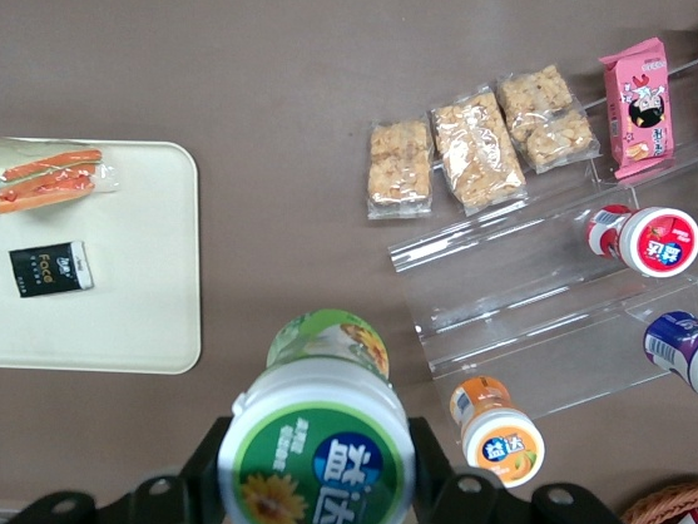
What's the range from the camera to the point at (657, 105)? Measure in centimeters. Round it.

Approx. 45 centimeters.

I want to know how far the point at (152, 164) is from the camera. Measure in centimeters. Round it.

Approx. 54 centimeters.

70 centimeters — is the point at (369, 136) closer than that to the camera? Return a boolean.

True

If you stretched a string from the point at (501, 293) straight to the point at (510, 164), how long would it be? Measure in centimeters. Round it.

Approx. 15 centimeters.

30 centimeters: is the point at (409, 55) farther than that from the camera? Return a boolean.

True

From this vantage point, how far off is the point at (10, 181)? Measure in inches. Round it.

Approx. 18 inches.

